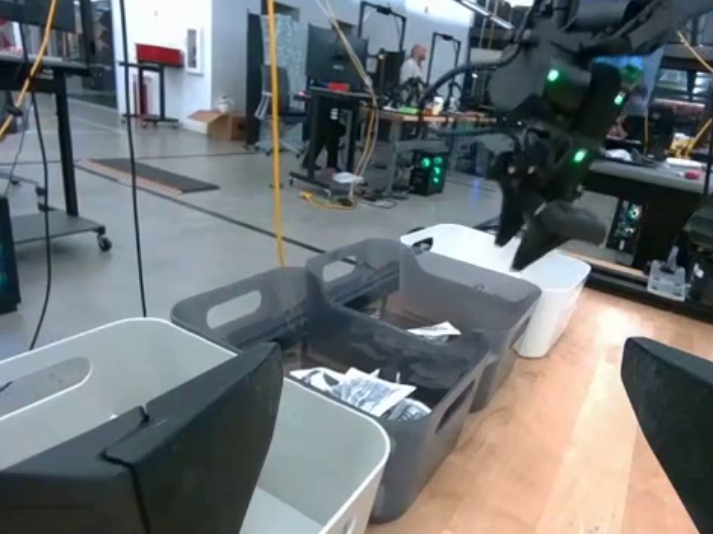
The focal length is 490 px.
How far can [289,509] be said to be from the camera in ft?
0.913

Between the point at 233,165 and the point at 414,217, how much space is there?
168.8 centimetres

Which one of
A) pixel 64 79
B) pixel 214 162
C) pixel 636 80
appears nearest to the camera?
pixel 636 80

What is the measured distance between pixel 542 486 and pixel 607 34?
35.5cm

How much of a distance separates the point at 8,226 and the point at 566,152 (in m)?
1.921

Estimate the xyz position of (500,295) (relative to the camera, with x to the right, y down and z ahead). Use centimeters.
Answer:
(14.1, 2.8, 46.9)

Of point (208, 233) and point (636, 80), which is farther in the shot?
point (208, 233)

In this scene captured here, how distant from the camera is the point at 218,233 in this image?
2.701 m

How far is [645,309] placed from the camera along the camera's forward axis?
63.8 cm

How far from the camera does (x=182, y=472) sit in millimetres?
71

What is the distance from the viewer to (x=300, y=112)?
3959 mm

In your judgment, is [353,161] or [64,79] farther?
[353,161]

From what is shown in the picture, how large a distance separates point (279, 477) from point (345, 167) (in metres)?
3.500

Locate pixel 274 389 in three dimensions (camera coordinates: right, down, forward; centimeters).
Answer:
(-1.7, 2.6, 10.4)

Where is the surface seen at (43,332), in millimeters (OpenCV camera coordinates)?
(-1016, 213, 1689)

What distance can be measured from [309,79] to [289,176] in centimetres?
68.9

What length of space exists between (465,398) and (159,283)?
193.7cm

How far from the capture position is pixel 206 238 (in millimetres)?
2605

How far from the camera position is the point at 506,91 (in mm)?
401

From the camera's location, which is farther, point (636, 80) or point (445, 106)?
point (445, 106)

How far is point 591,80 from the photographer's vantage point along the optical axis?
401mm

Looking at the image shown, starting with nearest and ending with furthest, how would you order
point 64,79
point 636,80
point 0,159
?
point 636,80, point 64,79, point 0,159

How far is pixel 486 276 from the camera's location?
18.72 inches
